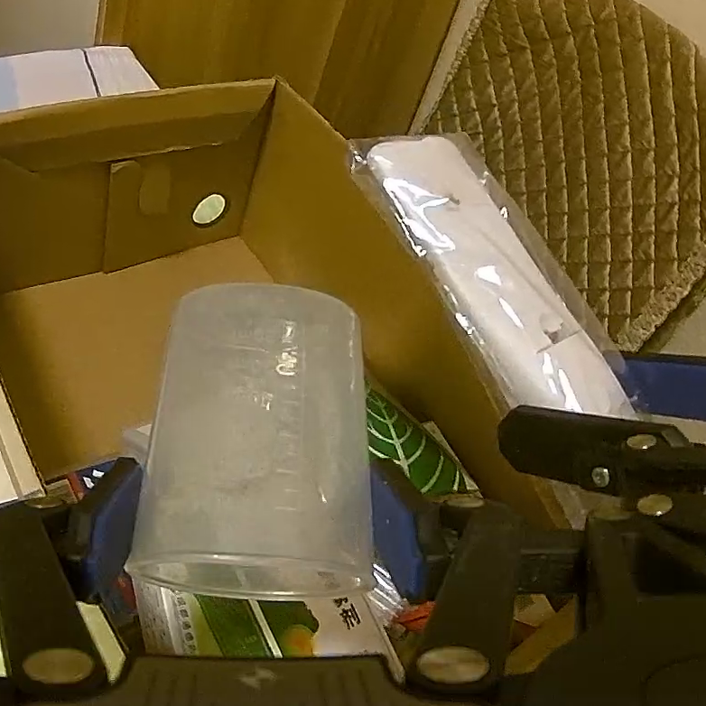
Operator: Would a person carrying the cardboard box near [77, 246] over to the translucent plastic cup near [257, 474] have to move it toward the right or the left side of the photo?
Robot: right
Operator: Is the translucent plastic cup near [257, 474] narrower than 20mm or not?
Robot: No
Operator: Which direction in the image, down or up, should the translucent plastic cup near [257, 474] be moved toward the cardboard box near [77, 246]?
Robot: up
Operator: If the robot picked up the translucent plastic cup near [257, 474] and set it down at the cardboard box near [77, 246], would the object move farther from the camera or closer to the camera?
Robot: farther
